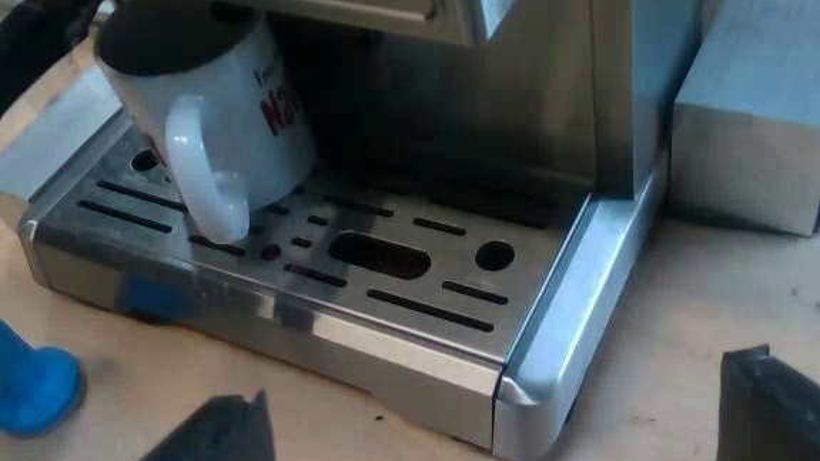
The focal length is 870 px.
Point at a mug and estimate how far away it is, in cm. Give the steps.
Position in the image: (214, 120)
Edge pixels: (149, 142), (281, 62)
Size in the image = √((281 - 149)² + (142 - 62)²) = 154 px
True size ≈ 7.5 cm
Depth = focal length · true size / size in the image = 870 · 7.5 / 154 = 42.4 cm
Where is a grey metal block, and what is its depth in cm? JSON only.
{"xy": [777, 70], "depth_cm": 44.2}
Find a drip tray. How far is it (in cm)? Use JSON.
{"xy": [414, 313], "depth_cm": 40.9}
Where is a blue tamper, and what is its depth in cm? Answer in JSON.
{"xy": [29, 384], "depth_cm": 45.5}
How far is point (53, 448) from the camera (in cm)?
45.4
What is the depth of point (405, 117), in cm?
46.2
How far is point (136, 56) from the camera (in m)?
0.409
